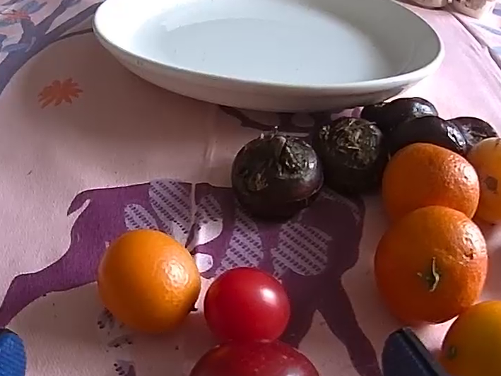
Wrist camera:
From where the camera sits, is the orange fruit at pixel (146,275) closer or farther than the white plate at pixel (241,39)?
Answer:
closer
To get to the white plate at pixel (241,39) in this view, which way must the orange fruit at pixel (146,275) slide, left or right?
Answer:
right
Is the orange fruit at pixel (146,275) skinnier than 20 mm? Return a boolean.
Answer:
false
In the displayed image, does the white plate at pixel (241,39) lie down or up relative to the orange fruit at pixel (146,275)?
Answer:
up
